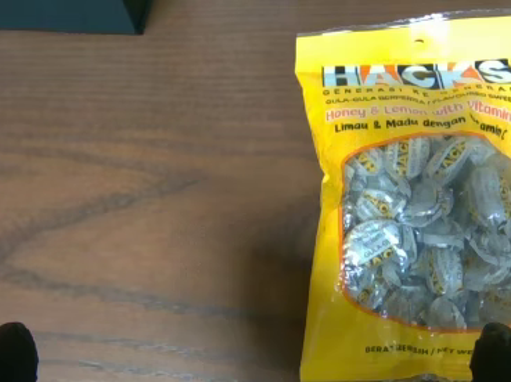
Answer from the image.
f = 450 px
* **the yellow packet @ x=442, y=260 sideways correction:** 2.9 in right
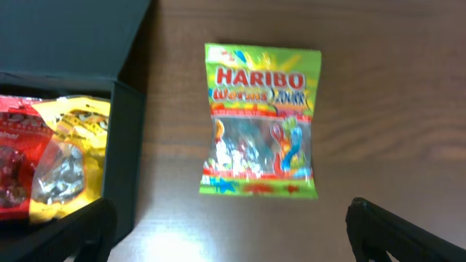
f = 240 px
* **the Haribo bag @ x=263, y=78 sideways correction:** 1.5 in right
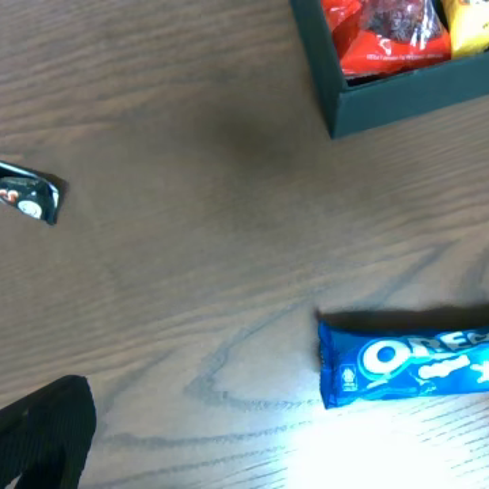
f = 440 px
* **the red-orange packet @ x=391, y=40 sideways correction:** 2.5 in right
